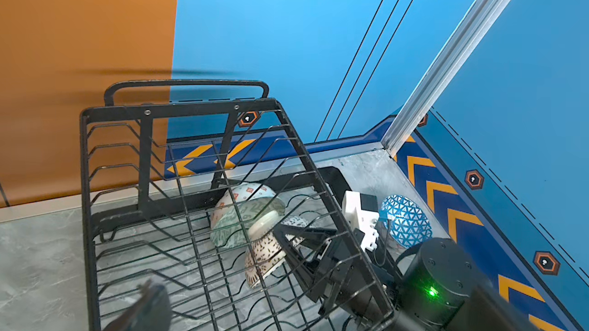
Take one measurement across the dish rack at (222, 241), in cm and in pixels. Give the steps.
True span ≈ 21.8 cm
Endpoints: (84, 248), (354, 235)
Span in pixels = √((354 - 84)² + (248 - 235)²) = 270 px
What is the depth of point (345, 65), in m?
0.593
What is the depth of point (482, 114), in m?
0.690
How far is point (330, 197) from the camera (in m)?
0.323
